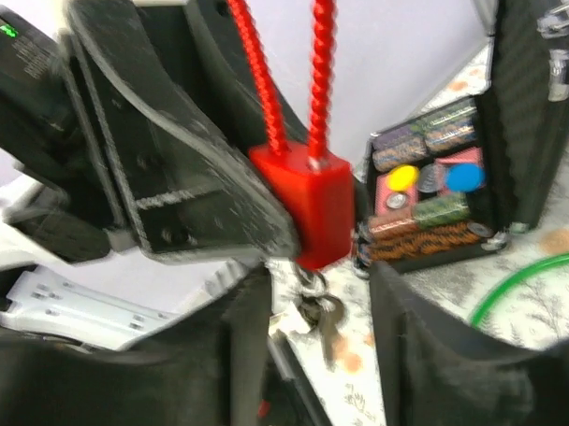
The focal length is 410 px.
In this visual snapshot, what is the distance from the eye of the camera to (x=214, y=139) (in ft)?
0.42

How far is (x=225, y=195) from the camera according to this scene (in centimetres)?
13.0

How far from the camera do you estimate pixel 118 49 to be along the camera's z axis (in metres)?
0.14

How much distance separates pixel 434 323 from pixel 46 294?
18.74 inches

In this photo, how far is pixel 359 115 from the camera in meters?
0.81

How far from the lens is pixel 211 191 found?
0.14 meters

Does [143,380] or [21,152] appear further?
[21,152]

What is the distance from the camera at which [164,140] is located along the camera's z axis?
0.506ft

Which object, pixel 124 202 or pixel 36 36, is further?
pixel 36 36

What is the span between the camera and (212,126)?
0.13 metres

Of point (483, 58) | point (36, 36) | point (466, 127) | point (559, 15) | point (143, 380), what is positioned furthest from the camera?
point (483, 58)

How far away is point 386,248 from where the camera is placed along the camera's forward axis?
541 millimetres

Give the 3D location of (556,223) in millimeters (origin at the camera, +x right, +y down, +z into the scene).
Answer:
(316, 12, 440)

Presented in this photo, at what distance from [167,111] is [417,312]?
0.327ft

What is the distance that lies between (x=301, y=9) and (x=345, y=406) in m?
0.62

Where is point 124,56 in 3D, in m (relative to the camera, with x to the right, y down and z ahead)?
(-0.055, -0.054, 0.145)

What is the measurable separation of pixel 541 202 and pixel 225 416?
0.41 metres

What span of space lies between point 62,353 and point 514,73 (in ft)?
1.81

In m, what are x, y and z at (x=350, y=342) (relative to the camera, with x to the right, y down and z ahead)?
(0.089, 0.173, 0.531)

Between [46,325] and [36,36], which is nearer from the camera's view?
[36,36]

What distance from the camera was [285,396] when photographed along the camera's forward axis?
1.765ft

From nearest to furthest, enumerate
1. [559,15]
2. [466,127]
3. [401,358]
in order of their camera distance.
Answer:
[401,358]
[559,15]
[466,127]

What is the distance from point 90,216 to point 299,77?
556 mm
